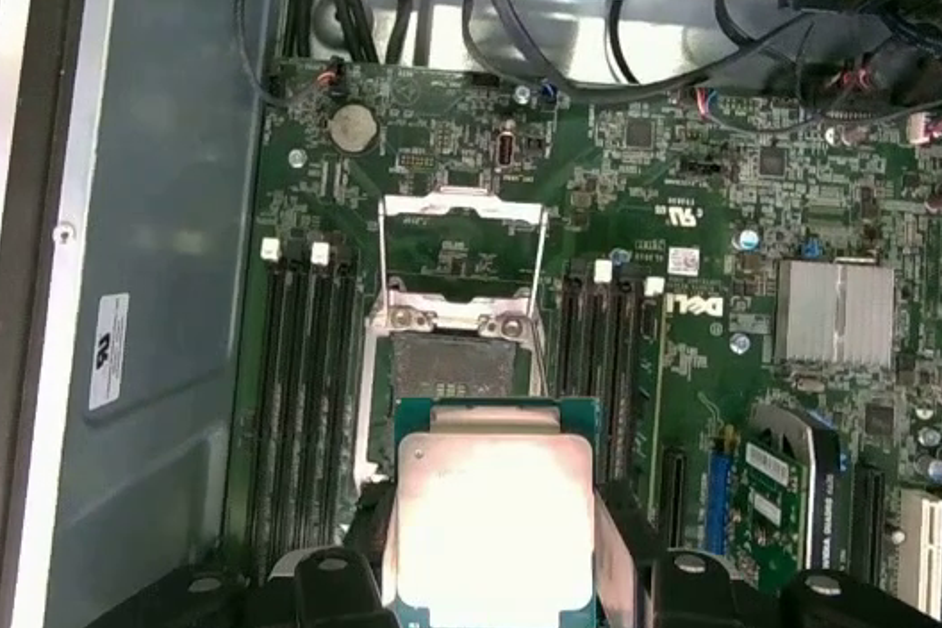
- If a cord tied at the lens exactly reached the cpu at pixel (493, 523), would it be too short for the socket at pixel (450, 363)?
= yes
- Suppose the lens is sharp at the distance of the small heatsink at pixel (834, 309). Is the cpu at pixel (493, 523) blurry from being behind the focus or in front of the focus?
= in front of the focus
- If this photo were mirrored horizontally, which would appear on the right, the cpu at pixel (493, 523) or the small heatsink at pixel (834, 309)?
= the cpu
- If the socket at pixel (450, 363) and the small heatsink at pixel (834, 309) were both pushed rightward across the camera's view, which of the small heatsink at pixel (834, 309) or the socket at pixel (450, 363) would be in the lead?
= the small heatsink
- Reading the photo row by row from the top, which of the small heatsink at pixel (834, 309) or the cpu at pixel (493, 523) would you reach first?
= the small heatsink
